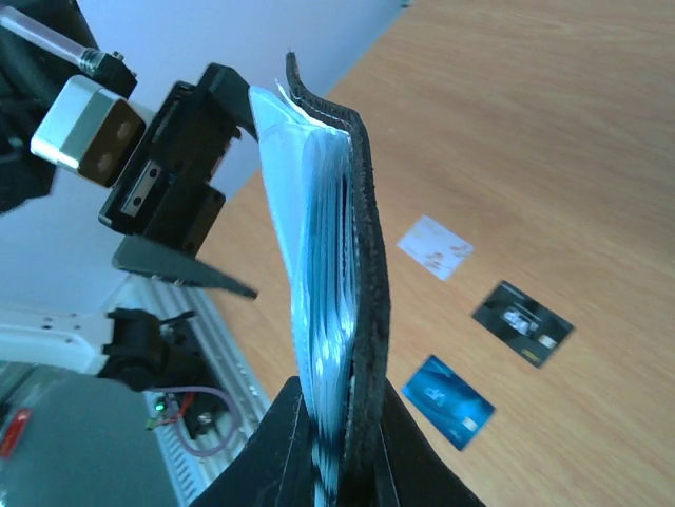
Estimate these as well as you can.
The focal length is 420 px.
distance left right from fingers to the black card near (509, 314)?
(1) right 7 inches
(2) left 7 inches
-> (1)
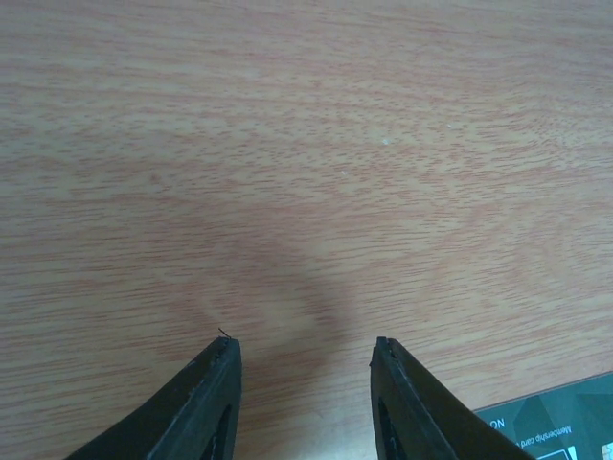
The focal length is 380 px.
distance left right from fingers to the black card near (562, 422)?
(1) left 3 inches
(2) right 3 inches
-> (2)
